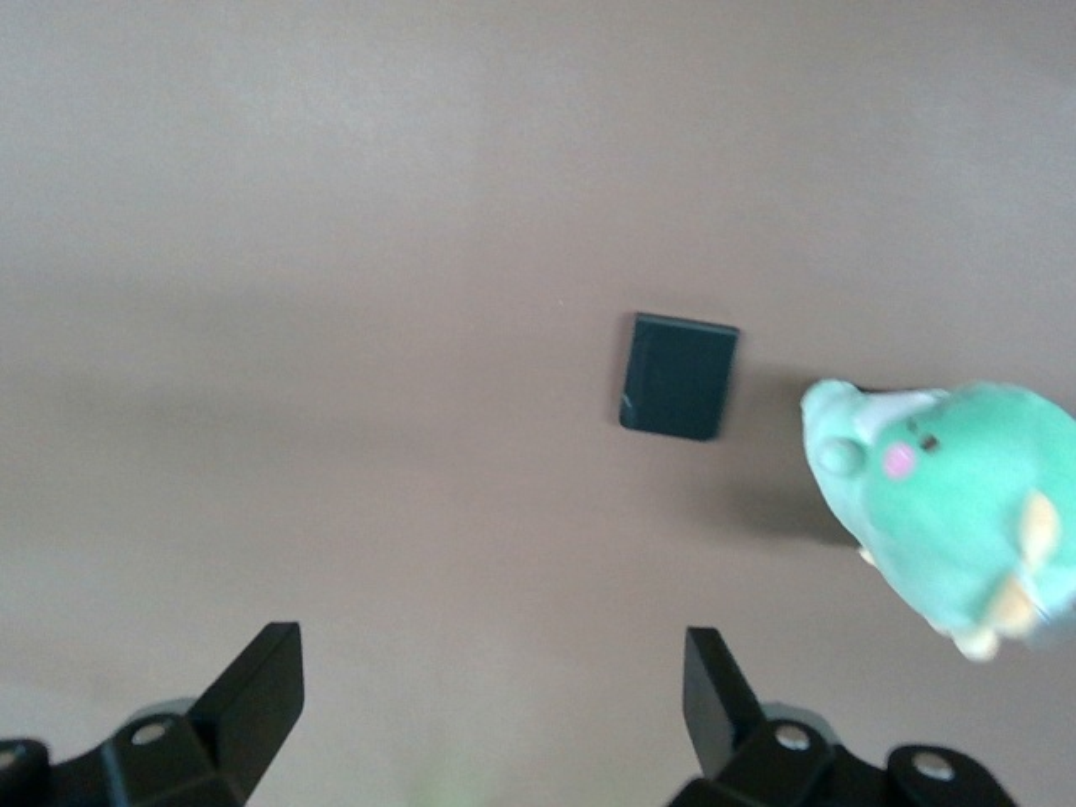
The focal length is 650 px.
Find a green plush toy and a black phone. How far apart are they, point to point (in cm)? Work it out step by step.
Green plush toy: at (944, 506), depth ≈ 29.6 cm
Black phone: at (678, 375), depth ≈ 46.5 cm
Offset across the image ≈ 11.1 cm
Depth offset = 46.5 - 29.6 = 16.9 cm
Distance = √(offset across the image² + depth offset²) = √(11.1² + 16.9²) = 20.2 cm
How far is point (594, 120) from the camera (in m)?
0.431
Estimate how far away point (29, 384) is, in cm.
56.5
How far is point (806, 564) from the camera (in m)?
0.495
